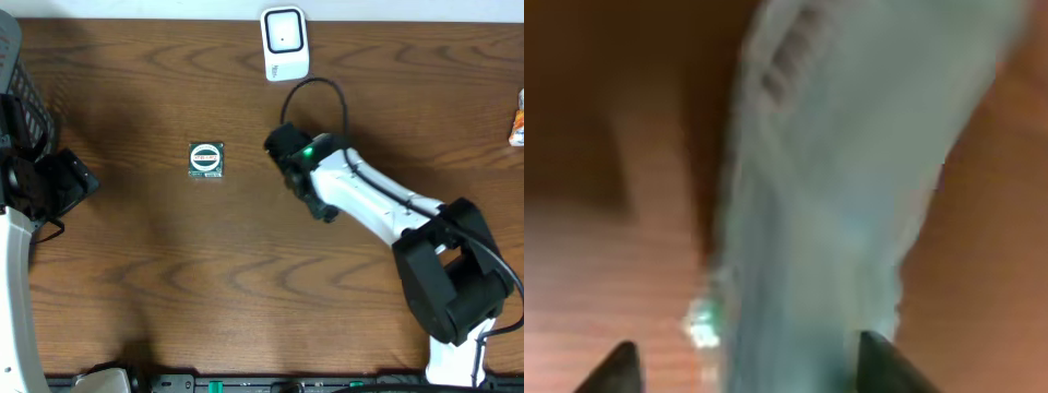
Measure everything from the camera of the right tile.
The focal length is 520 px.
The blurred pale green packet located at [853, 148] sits 6.7 cm from the gripper's fingertips.
